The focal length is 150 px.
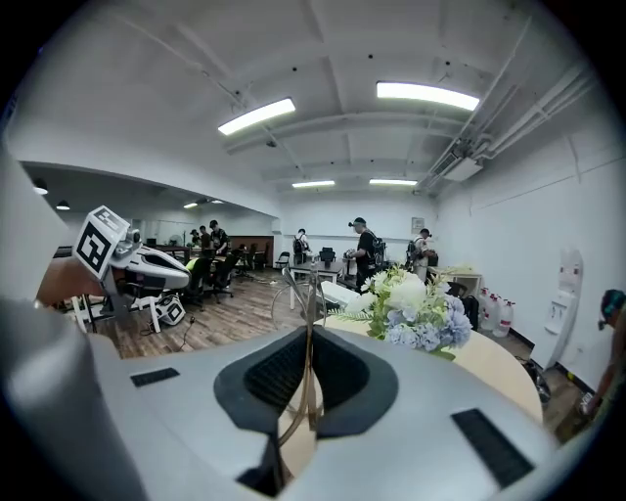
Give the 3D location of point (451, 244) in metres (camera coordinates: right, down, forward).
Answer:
(3.531, -0.236, 2.973)

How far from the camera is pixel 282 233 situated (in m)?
5.341

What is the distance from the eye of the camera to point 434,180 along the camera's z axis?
9.379 ft

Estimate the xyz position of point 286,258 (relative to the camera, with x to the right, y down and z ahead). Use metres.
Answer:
(-1.005, 0.202, 5.342)

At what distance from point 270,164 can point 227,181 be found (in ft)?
4.255

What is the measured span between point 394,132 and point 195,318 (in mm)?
4584

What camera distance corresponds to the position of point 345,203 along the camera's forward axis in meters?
4.600

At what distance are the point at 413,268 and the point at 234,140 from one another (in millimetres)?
4928

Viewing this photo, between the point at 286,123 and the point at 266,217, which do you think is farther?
the point at 266,217

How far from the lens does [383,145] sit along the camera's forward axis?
2579mm

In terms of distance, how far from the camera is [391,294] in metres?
0.224

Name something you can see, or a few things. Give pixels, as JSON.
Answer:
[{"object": "thin wire-framed glasses", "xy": [303, 304]}]

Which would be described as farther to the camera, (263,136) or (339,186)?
(339,186)

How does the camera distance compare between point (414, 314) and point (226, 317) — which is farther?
point (226, 317)

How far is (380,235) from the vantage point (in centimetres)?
437.2

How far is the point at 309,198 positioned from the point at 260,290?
3.408 meters

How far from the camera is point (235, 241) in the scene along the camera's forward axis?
5852 millimetres

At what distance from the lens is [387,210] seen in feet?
13.923
